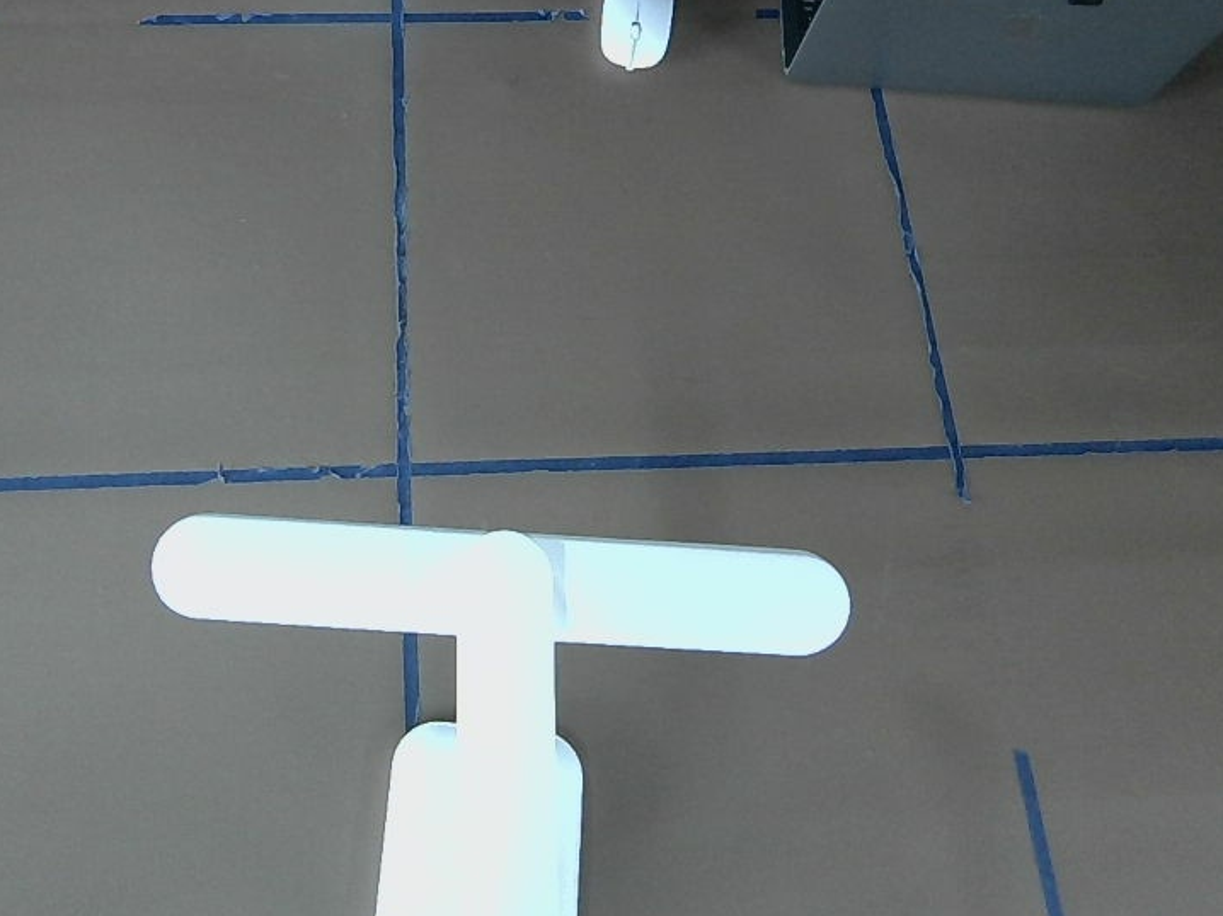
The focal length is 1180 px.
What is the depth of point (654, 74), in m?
0.978
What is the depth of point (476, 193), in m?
0.928
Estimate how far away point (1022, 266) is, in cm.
92.6
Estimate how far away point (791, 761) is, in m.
0.762
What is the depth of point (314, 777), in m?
0.750
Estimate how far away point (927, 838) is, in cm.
74.9
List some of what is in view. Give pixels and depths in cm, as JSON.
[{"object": "white computer mouse", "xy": [636, 31], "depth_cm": 97.2}, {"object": "white desk lamp", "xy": [484, 811], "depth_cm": 42.5}]
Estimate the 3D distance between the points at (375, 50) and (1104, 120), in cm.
61.2
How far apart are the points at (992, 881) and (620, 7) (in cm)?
69.0
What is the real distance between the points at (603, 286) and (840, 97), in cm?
27.1
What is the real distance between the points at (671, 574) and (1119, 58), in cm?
69.0
